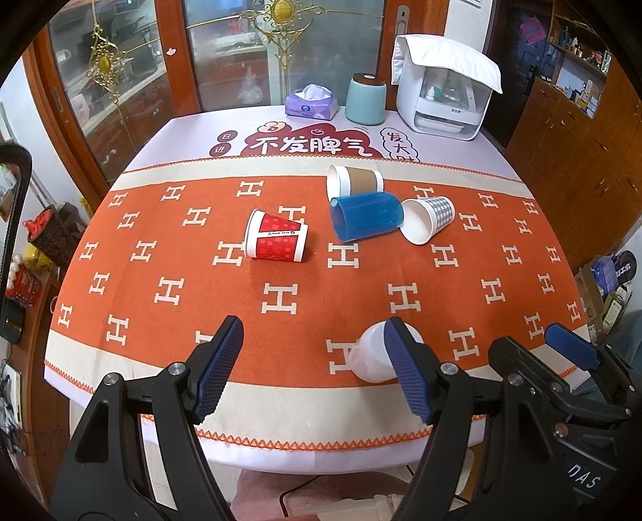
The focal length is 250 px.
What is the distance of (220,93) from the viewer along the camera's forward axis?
0.67 m

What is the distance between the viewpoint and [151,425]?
0.21 m

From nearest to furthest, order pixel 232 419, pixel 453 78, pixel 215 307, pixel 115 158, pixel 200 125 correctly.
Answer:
pixel 232 419, pixel 215 307, pixel 453 78, pixel 200 125, pixel 115 158

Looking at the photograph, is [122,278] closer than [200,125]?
Yes

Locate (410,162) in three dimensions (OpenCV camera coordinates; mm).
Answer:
(223, -210, 522)

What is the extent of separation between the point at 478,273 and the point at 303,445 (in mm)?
376

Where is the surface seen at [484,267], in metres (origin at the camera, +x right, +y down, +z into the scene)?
(0.302, 0.026, 0.364)

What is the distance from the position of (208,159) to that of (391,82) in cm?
60.0

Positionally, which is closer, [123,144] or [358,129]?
[358,129]

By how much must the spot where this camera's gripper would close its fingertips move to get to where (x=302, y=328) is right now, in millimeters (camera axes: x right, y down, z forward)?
(-16, 63, 179)

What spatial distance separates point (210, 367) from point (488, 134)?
336.3 cm

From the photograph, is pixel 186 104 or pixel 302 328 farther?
pixel 186 104

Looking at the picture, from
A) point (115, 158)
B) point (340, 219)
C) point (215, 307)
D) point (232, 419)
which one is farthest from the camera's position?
point (115, 158)

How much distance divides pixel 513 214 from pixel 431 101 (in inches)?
14.25

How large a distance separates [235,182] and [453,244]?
16.99 inches

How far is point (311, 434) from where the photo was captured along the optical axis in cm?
23.1

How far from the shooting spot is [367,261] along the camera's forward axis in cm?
36.7

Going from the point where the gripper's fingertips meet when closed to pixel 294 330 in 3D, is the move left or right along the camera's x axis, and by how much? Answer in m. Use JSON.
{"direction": "left", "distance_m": 0.027}

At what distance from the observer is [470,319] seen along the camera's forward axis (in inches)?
12.30

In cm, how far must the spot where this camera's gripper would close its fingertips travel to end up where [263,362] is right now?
19.4

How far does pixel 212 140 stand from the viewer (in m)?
0.57

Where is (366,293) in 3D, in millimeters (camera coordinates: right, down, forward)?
(72, 57, 339)

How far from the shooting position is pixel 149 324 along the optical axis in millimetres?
297

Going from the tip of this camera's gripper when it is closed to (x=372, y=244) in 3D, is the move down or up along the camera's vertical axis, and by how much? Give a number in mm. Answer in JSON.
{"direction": "up", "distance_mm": 48}

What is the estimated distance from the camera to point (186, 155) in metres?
0.54

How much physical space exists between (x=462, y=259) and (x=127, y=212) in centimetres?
67.6

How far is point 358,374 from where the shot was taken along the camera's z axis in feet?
0.87
